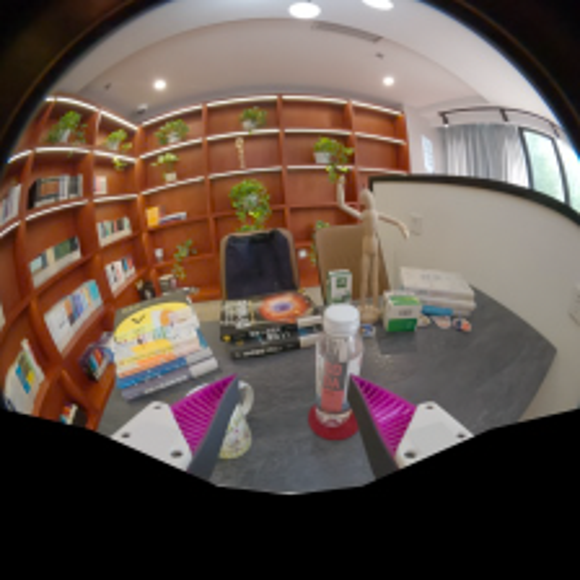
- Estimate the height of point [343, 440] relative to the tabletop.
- 0 inches
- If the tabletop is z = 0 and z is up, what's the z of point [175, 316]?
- 4 inches
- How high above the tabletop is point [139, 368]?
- 2 inches
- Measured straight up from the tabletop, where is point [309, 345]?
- 0 inches
